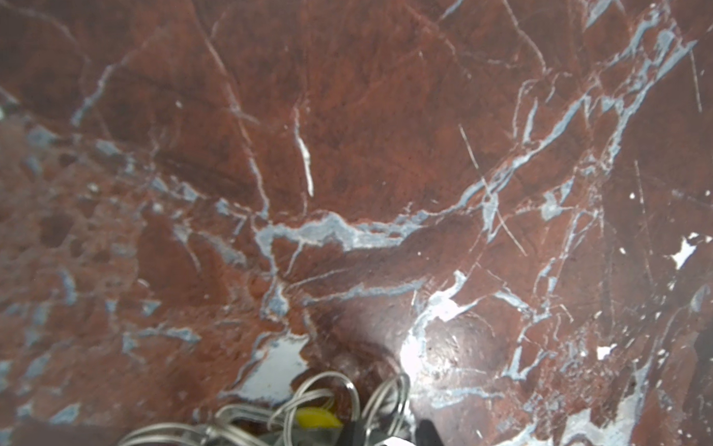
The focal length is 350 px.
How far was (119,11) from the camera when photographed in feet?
0.27

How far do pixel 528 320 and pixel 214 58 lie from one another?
0.12 meters

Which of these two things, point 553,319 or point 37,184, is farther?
point 553,319

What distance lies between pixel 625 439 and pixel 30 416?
0.641 ft

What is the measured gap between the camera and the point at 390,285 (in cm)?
10.0

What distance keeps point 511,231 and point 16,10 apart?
0.418 feet

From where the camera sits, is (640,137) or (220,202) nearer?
(220,202)

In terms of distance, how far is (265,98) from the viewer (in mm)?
89

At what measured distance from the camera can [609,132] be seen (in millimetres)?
112

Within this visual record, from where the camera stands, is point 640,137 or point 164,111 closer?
point 164,111

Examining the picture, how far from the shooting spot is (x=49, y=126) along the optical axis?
0.08 metres

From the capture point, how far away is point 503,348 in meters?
0.11

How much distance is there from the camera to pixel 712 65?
0.393ft

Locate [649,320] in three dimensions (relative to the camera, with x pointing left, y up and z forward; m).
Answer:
(-0.116, -0.036, 0.126)

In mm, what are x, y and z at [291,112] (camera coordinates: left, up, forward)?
(16, 25, 90)

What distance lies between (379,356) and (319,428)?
25mm

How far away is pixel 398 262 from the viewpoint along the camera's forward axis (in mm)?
100

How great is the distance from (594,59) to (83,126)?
0.14m

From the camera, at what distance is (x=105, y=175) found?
0.08 meters

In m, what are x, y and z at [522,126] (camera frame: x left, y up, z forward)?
(-0.052, 0.028, 0.105)

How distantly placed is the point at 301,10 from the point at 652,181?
12.9 centimetres
